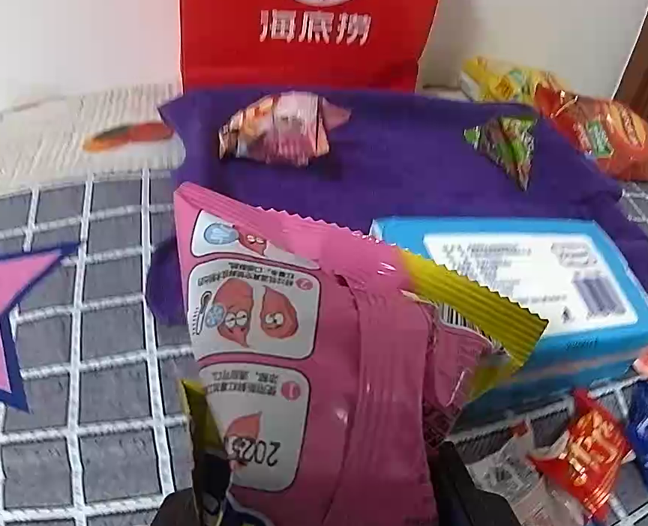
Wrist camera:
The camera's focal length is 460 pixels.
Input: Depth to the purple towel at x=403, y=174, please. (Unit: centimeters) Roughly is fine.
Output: Roughly 36 centimetres
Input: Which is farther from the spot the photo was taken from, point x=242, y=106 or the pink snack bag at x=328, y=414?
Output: Point x=242, y=106
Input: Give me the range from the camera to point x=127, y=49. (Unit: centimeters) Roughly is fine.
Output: Roughly 42 centimetres
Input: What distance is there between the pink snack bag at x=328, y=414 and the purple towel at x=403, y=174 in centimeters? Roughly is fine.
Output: Roughly 30 centimetres
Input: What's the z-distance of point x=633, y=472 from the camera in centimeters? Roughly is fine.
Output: Roughly 19 centimetres
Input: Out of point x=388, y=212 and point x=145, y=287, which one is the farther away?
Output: Point x=388, y=212
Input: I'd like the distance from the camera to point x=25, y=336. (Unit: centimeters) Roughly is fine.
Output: Roughly 21 centimetres
